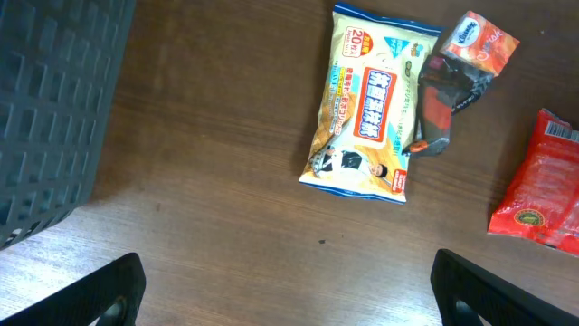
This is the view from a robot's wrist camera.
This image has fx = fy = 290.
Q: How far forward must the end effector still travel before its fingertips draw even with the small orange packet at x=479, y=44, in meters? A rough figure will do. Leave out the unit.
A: 0.32
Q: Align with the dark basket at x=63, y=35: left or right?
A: left
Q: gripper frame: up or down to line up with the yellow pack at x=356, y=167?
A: down
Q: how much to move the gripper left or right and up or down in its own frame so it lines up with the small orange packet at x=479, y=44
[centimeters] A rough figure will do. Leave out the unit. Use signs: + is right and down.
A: 23, -5
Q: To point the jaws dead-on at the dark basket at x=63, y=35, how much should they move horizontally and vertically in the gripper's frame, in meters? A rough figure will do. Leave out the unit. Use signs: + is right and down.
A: -0.20, -0.06
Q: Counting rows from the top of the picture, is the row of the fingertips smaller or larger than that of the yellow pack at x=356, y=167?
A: Larger.
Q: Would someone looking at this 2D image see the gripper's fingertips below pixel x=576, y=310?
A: No.
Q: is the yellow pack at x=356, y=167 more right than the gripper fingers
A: Yes.
